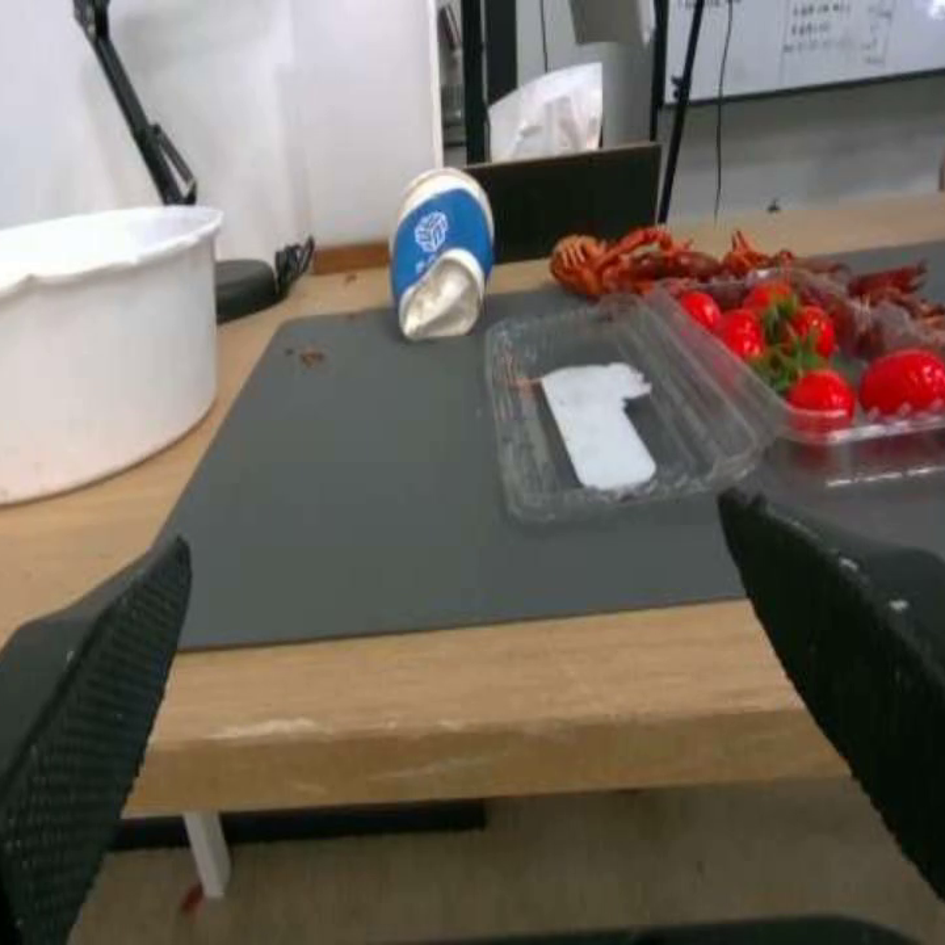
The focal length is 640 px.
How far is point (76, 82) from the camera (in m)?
0.760
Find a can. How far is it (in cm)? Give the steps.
Position in the image: (444, 234)
Opposite edges: (390, 253), (492, 253)
Apparent size = 492 - 390 = 102 px
Physical size ~ 8.4 cm
Depth = focal length * physical size / apparent size = 640 * 8.4 / 102 = 52.7 cm
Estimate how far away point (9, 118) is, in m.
0.773
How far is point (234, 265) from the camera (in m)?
0.695
